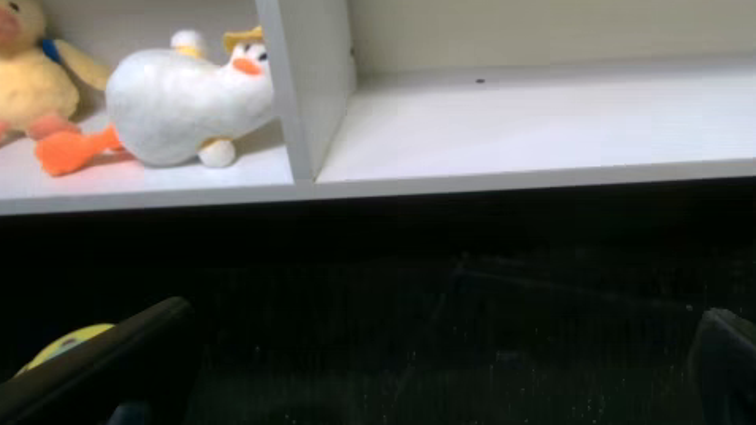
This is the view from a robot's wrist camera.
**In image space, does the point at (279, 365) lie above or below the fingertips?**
Below

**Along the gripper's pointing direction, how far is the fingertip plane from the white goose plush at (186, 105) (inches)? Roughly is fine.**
9 inches

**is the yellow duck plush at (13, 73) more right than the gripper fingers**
No

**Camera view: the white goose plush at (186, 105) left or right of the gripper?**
Left

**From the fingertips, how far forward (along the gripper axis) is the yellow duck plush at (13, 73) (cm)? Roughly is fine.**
29 centimeters

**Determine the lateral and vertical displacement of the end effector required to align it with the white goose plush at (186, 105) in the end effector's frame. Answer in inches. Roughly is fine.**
Left: 6 inches; down: 2 inches

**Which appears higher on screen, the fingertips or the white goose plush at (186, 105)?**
The white goose plush at (186, 105)

